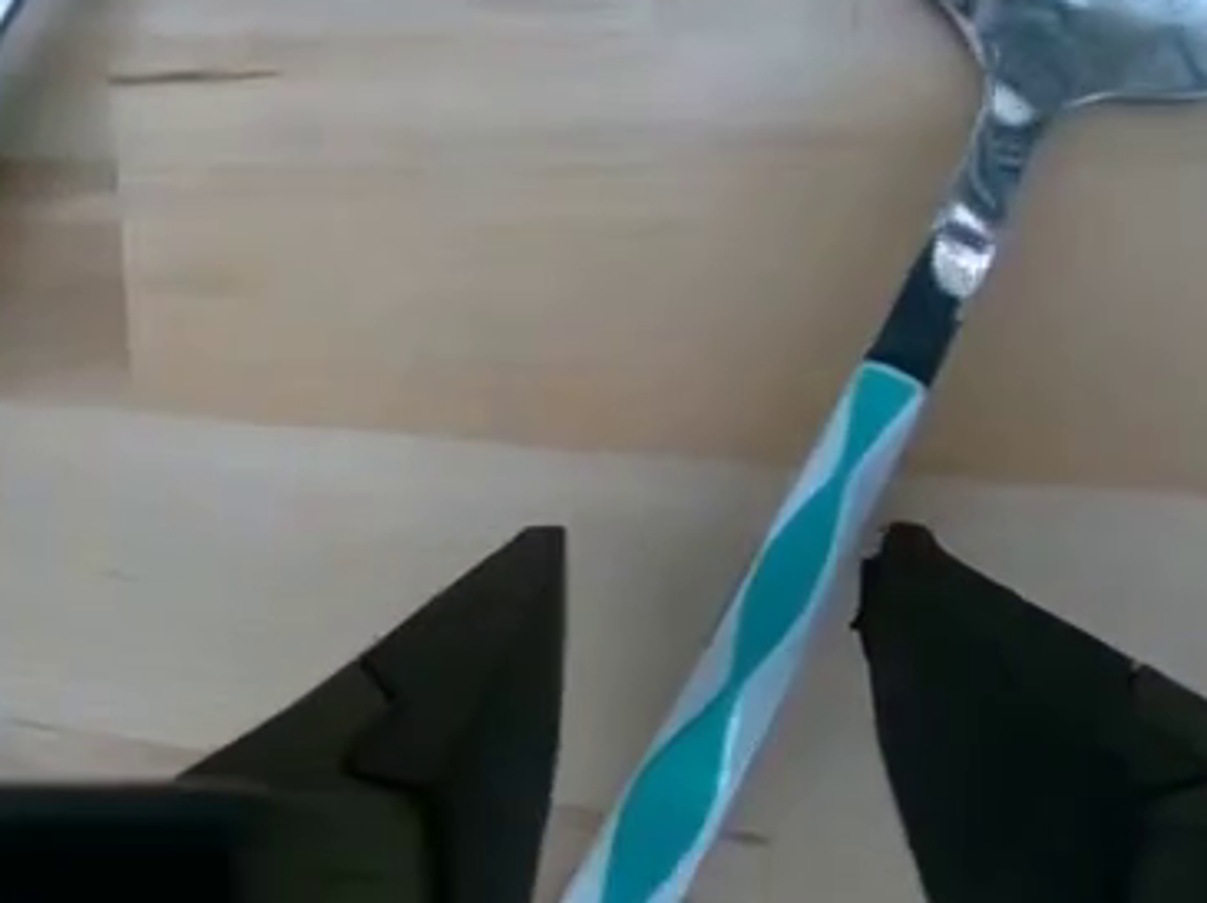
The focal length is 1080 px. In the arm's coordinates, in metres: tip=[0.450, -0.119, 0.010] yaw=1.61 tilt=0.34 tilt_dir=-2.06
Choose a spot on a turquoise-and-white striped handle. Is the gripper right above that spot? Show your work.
Turquoise-and-white striped handle: pixel (633, 881)
Going straight down, the gripper lands at: (719, 552)
Gap right in the image ≈ -0.004 m
Gap up in the image ≈ -0.027 m
Image right, in the arm's axes = (cos(yaw), sin(yaw)) = (cos(1.61), sin(1.61)) = (-0.039, 0.999)
Image up, in the arm's axes = (-sin(yaw), cos(yaw)) = (-0.999, -0.039)
Move = gap right · image right + gap up · image up = -0.004 · (-0.039, 0.999) + (-0.027) · (-0.999, -0.039) = (0.027, -0.003) m
New position = tip + move = (0.450, -0.119) + (0.027, -0.003) = (0.477, -0.122) m
Distance to move = √(0.027² + (-0.003)²) = 0.027 m
Lined up (within 0.02 m)? 0.027 ≥ 0.02, so no
